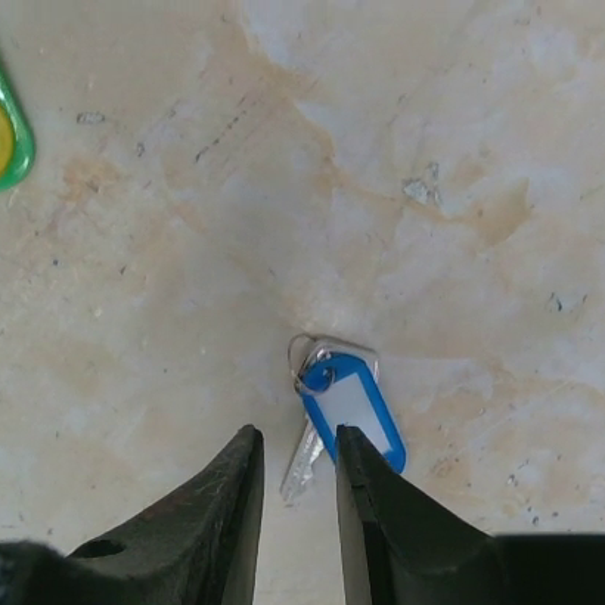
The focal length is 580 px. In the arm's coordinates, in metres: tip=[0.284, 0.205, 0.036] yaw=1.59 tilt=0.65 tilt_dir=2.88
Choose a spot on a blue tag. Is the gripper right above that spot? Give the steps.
Blue tag: pixel (341, 394)
Going straight down, the gripper lands at: (287, 406)
Gap right in the picture ≈ 0.016 m
Gap up in the picture ≈ 0.004 m
Picture right, in the arm's axes = (cos(yaw), sin(yaw)) = (cos(1.59), sin(1.59)) = (-0.019, 1.000)
Picture up, in the arm's axes = (-sin(yaw), cos(yaw)) = (-1.000, -0.019)
Move = gap right × picture right + gap up × picture up = 0.016 × (-0.019, 1.000) + 0.004 × (-1.000, -0.019) = (-0.004, 0.016) m
Target = tip + move = (0.284, 0.205) + (-0.004, 0.016) = (0.280, 0.221) m
Length of the move = √((-0.004)² + 0.016²) = 0.016 m
Lined up (within 0.02 m)? 0.016 < 0.02, so yes
